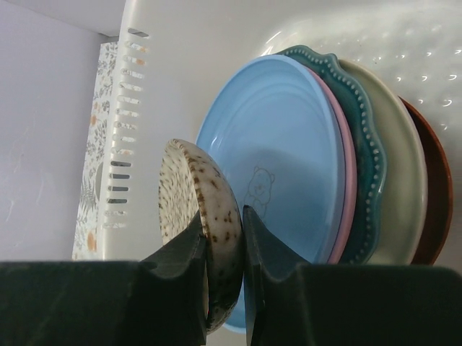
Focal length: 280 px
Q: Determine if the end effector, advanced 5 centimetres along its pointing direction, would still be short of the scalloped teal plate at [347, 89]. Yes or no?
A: yes
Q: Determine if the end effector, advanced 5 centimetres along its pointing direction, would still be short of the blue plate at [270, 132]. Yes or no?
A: yes
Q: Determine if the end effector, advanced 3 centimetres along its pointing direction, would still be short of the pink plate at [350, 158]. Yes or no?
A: no
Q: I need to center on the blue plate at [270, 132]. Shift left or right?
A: right
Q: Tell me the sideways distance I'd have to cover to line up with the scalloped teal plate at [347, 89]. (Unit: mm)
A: right 69
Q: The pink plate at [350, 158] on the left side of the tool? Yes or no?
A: no
